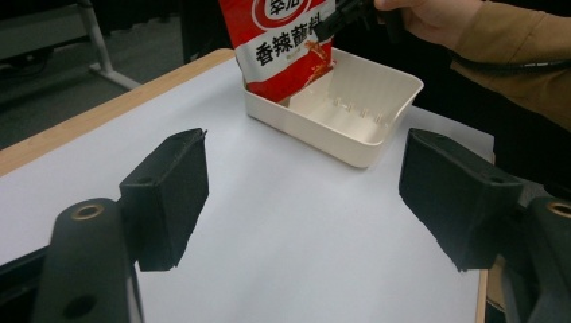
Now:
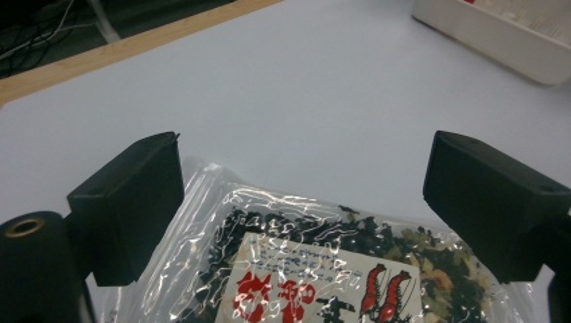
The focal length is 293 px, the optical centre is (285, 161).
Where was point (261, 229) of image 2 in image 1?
out of view
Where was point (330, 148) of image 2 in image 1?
[157, 298]
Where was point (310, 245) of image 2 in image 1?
out of view
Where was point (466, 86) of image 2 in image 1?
[297, 182]
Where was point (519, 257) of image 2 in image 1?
on the gripper
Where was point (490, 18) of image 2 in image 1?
[304, 119]
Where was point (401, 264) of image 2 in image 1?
out of view
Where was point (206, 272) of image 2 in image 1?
out of view
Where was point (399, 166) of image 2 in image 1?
[231, 298]
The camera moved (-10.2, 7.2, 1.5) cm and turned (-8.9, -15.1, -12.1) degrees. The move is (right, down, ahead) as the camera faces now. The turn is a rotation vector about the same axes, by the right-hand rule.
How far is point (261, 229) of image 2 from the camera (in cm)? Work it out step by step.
Match in image 1: out of view, so can't triangulate
Estimated depth ≈ 21.5 cm
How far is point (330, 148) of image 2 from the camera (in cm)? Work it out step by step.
Match in image 1: (157, 298)
Lens distortion: small
Without the rotation = (157, 298) rotated by (8.9, 15.1, 12.1) degrees = (227, 220)
Shift in x = 227 − 330 = -103 px
Pixels from centre = 227 − 285 = -58 px
Depth = (focal length × move right − pixels from centre × move ahead) ÷ shift = (293 × (-10.2) − (-58) × 1.5) ÷ (-103) = (-2988.6 − (-87)) ÷ (-103) = -2901.6 ÷ (-103) = 28.2 cm
